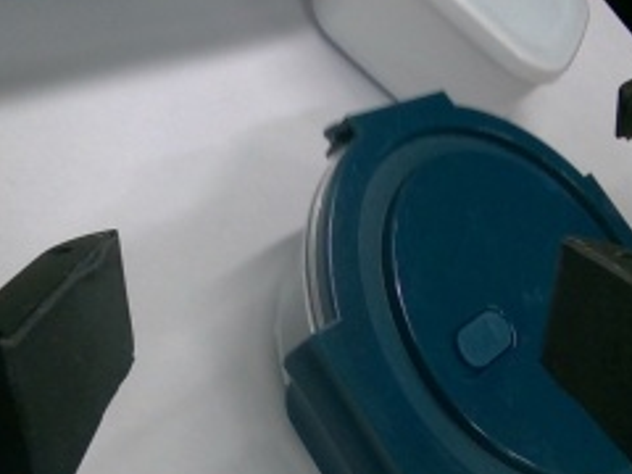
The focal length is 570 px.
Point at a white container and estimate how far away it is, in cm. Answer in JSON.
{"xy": [438, 25], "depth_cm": 25.1}
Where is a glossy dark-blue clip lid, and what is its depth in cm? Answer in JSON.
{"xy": [446, 433], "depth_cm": 13.8}
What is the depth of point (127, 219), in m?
0.199
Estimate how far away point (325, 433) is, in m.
0.141
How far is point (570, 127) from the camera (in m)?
0.375
